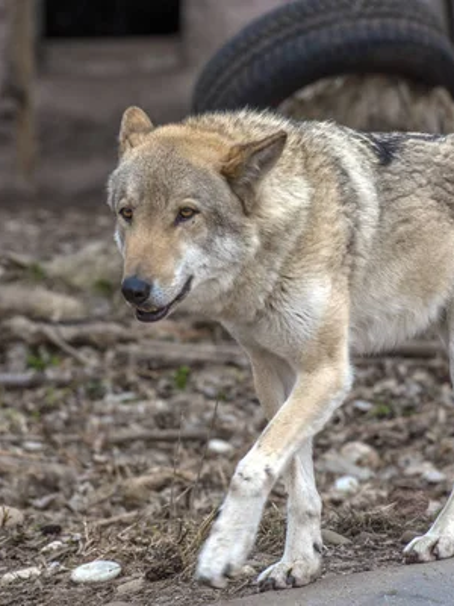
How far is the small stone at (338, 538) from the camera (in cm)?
960.2
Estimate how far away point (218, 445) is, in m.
12.836
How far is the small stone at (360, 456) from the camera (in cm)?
1277.3
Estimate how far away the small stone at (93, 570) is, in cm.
921.9
